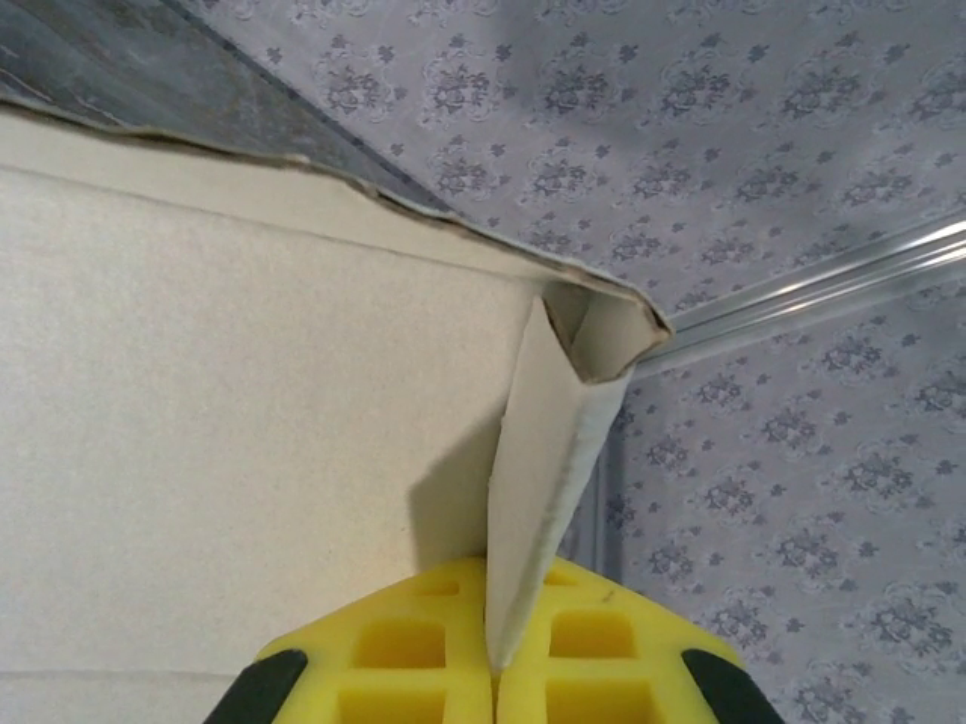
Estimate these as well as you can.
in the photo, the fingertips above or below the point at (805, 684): above
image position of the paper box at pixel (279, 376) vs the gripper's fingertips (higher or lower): higher
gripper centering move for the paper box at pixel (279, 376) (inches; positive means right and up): (-1.2, 1.4)
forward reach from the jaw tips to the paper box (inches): 0.2
